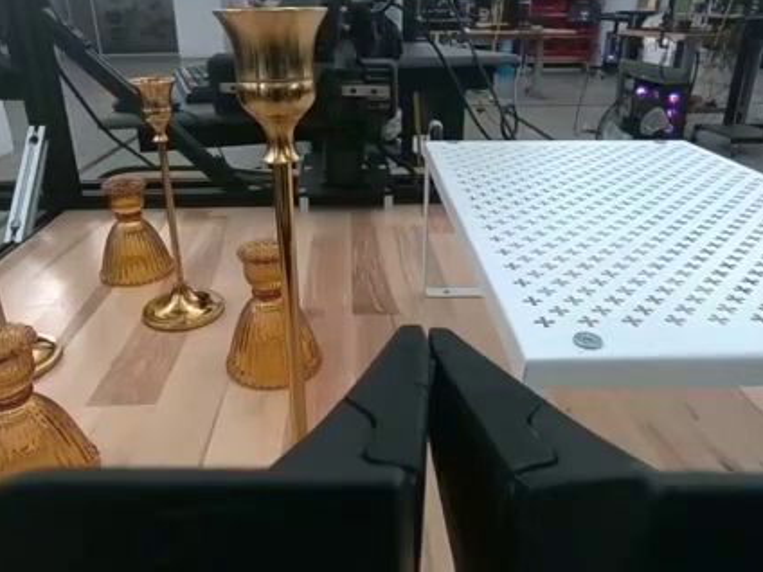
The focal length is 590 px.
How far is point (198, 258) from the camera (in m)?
0.602
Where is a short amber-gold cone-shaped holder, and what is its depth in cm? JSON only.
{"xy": [24, 437], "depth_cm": 29.3}
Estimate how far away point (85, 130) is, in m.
0.751
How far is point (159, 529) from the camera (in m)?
0.035
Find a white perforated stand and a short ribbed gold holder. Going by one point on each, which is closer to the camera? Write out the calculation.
White perforated stand: pixel (672, 274), depth: about 24.7 cm
Short ribbed gold holder: pixel (137, 258), depth: about 54.5 cm
Comparison: 24.7 < 54.5
Closer to the camera: white perforated stand
